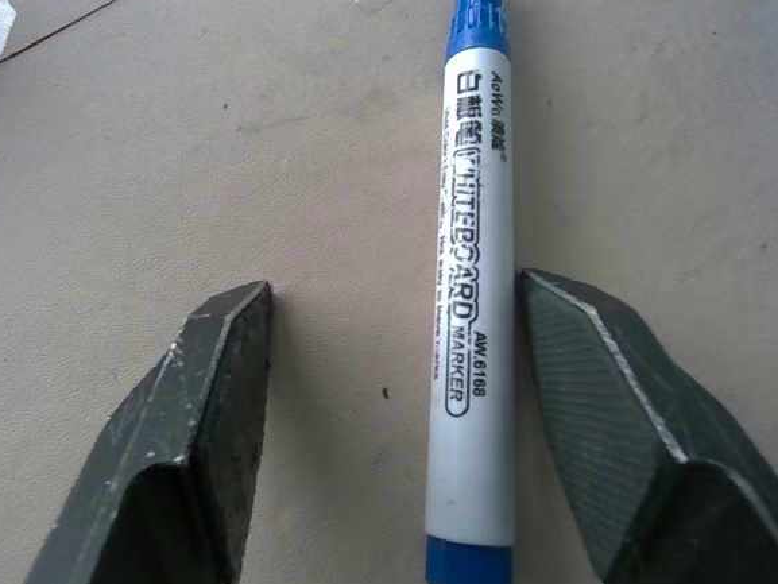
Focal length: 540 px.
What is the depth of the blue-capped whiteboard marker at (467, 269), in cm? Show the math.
Physical size ≈ 1.3 cm
Edge pixels: (437, 268), (514, 271)
Size in the image = √((514 − 437)² + (271 − 268)²) = 77 px
Distance from the camera = focal length × physical size ÷ size in the image = 540 × 1.3 ÷ 77 = 9.1 cm
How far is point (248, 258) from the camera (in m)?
0.110
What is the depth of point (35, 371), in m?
0.106
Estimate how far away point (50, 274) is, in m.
0.113
